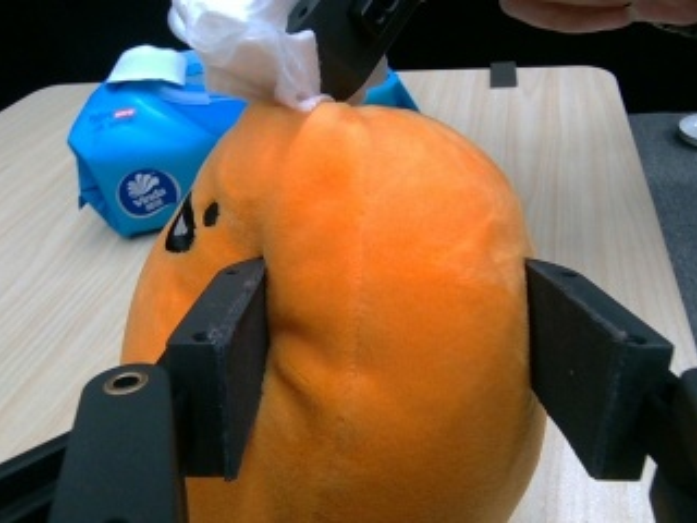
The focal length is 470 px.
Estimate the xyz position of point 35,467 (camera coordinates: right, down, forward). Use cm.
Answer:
(-4.0, 2.6, 6.0)

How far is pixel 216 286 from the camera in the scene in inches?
3.20

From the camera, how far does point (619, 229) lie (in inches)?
9.59

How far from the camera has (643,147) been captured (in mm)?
1371

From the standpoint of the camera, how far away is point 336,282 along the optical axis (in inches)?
3.10

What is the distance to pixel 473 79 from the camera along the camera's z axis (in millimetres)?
397

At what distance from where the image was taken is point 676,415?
0.064 metres

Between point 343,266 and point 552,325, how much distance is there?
1.52 inches

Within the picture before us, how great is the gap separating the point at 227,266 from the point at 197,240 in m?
0.010

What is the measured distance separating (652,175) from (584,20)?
1330mm

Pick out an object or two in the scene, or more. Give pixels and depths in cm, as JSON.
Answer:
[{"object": "wipe", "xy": [245, 49], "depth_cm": 9.4}]

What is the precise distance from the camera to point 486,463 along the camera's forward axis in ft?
0.271

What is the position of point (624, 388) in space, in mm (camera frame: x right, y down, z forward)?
(40, 19, 68)

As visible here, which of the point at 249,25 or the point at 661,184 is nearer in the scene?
the point at 249,25

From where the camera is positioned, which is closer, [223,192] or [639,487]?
[223,192]

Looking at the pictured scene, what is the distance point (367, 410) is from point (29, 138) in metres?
0.492

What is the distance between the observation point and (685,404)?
6.2cm

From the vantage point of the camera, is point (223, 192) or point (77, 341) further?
point (77, 341)
